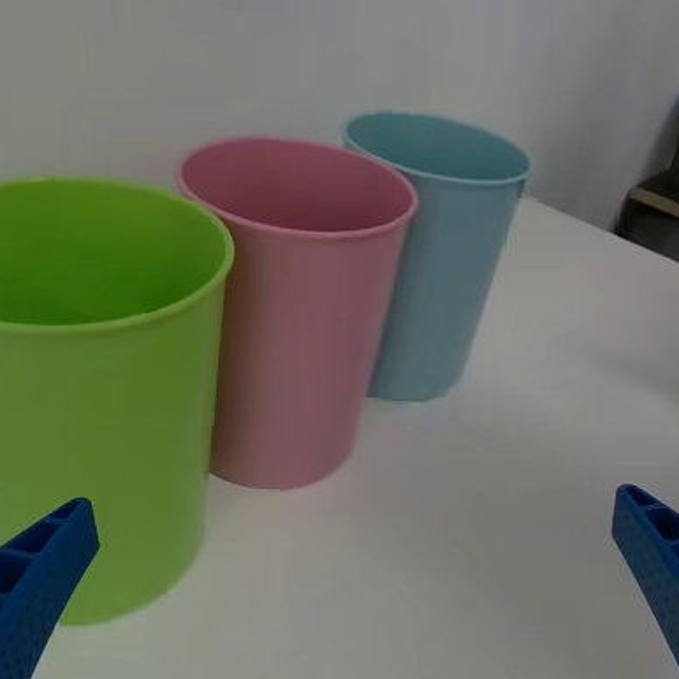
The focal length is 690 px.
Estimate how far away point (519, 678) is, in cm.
42.6
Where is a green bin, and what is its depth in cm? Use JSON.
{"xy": [95, 342], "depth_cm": 30.2}
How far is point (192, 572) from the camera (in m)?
0.460
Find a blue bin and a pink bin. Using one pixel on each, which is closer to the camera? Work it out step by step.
Blue bin: pixel (468, 194), depth: about 52.7 cm
Pink bin: pixel (310, 287), depth: about 42.7 cm
Compare the depths: 42.7 < 52.7
Closer: pink bin
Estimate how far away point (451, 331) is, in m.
0.614
